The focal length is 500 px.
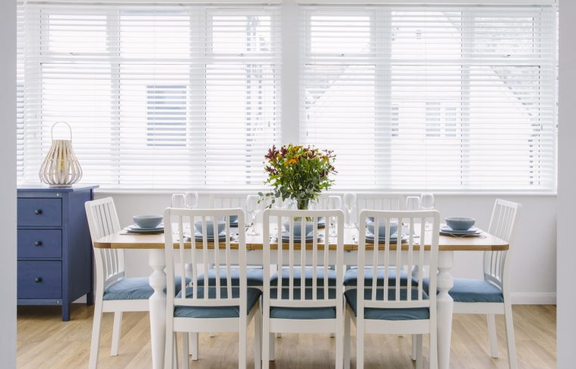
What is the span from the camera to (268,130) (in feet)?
14.8

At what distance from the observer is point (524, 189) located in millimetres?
4450

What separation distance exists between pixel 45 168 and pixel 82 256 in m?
0.78

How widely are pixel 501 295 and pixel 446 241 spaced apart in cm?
46

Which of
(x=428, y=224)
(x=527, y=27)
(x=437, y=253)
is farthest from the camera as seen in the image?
(x=527, y=27)

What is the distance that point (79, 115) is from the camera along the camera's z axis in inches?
177

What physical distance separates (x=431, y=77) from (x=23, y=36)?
3661mm

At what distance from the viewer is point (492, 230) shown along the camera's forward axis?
382 cm

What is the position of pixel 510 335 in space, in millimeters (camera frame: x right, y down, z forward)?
(1234, 835, 2737)

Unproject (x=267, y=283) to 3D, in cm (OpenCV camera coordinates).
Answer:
(-10, 48, 239)

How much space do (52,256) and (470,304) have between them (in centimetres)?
311

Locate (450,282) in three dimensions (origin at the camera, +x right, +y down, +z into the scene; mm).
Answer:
(849, 513, 2585)

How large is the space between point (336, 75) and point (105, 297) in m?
2.75

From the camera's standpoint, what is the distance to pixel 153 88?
450cm

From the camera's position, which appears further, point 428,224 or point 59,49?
point 59,49

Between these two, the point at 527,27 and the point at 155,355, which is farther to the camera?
the point at 527,27

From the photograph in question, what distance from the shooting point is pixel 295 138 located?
4.49m

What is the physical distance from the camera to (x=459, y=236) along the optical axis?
9.26ft

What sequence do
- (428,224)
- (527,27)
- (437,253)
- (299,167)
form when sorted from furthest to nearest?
1. (527,27)
2. (428,224)
3. (299,167)
4. (437,253)

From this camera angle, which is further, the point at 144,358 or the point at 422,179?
the point at 422,179

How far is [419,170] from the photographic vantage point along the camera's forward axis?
448 cm

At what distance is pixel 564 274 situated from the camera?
106 cm

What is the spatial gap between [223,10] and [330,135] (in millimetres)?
1473
